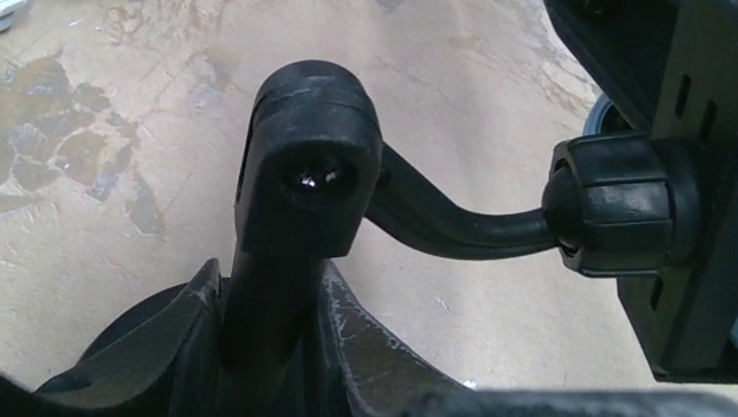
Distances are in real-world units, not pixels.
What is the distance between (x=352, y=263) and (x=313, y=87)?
7.10 inches

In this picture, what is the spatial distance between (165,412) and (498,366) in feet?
0.658

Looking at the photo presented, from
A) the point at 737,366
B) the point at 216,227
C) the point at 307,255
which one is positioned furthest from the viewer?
the point at 216,227

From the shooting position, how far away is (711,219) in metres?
0.111

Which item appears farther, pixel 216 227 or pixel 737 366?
pixel 216 227

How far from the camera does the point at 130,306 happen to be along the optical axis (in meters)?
0.210

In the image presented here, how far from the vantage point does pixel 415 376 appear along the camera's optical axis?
8.0cm

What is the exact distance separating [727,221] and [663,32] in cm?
5.7

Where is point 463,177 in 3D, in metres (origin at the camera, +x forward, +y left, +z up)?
(0.318, -0.050, 0.017)

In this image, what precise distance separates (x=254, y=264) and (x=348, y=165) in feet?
0.101

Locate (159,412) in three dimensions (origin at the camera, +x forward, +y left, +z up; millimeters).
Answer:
(69, 26, -25)

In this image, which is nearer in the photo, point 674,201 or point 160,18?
point 674,201

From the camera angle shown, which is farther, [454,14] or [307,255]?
[454,14]

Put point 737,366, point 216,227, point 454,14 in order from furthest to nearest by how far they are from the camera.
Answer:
point 454,14 → point 216,227 → point 737,366

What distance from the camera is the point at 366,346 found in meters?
0.092

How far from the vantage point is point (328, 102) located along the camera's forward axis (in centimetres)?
8.2

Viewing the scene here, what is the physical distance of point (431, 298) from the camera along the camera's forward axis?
263 mm

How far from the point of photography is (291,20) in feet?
1.147

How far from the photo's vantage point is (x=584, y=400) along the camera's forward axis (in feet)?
0.117

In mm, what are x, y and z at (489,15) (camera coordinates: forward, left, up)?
(436, -89, 145)

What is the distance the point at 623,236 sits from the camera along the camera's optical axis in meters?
0.113

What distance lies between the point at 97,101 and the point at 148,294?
0.345ft
